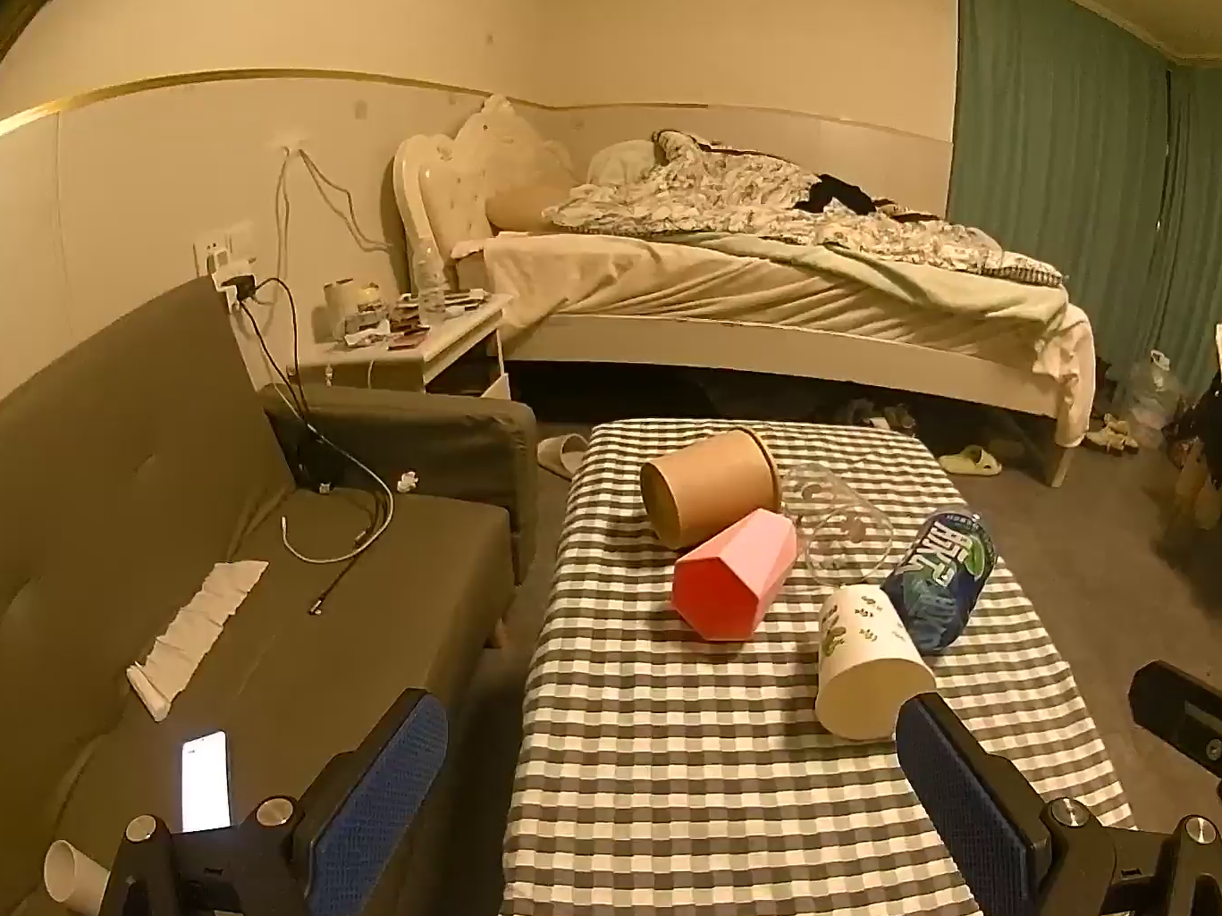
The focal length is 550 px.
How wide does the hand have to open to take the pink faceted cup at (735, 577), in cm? 6
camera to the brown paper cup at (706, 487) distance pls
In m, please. 0.41
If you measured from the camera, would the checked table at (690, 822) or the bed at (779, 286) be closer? checked table
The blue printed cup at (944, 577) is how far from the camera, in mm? 331
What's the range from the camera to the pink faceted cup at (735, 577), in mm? 338
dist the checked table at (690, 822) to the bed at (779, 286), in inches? 54
